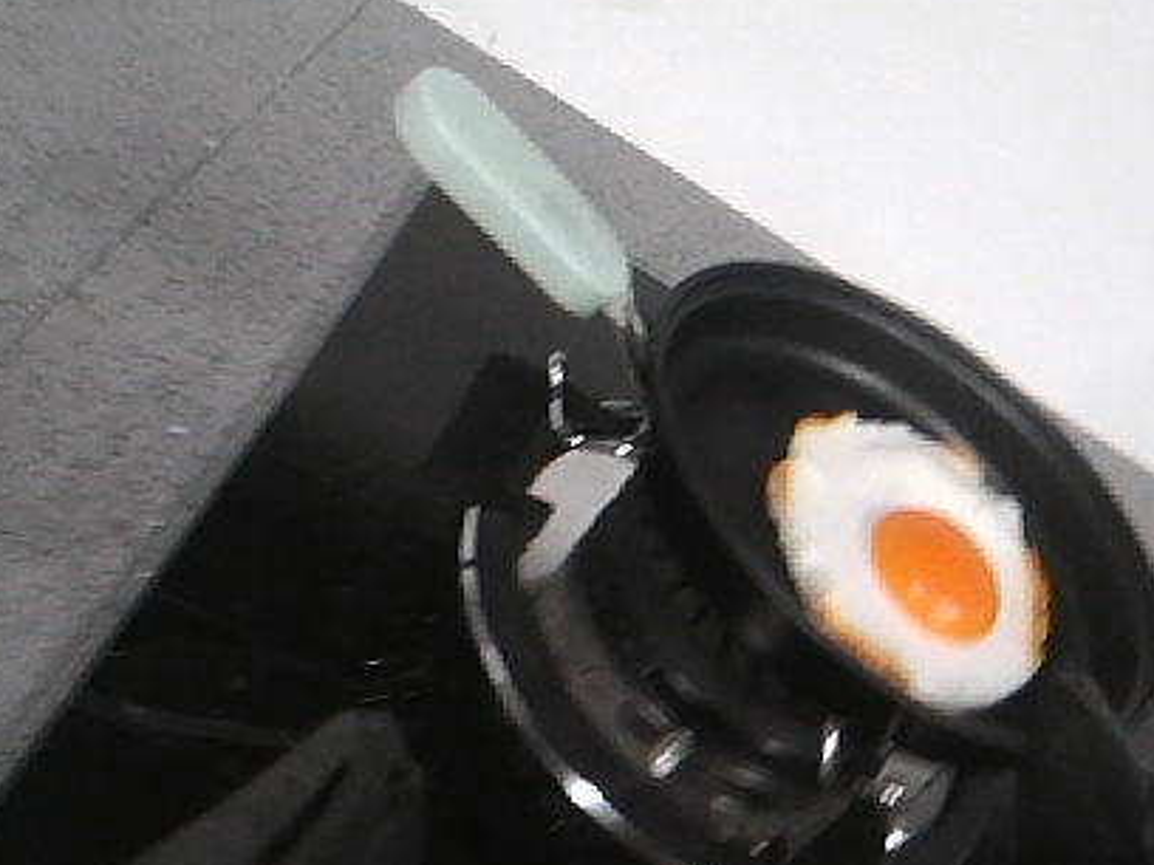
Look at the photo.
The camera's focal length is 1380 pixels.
Q: how long is the pale green handle located at (510, 187)
Use centimetres. Tell me briefly.
A: Probably 6.7 centimetres.
Q: Say the depth of the pale green handle located at (510, 187). Use centimetres. Tell me briefly.
A: It's about 30.8 centimetres away.
